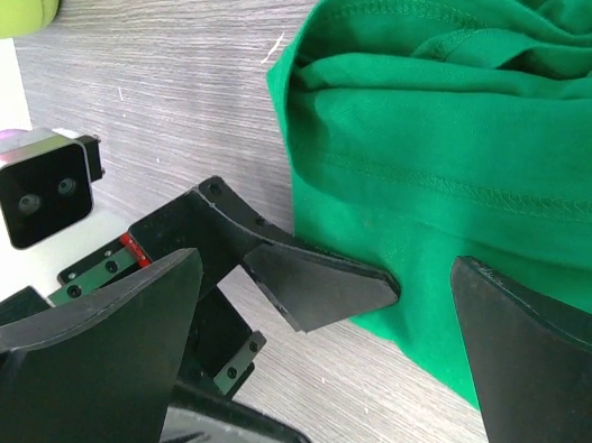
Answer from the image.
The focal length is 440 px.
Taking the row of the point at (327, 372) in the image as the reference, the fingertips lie above it.
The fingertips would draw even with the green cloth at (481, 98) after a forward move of 0.032 metres.
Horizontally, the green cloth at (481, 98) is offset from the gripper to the right.
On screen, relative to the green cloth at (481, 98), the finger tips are lower.
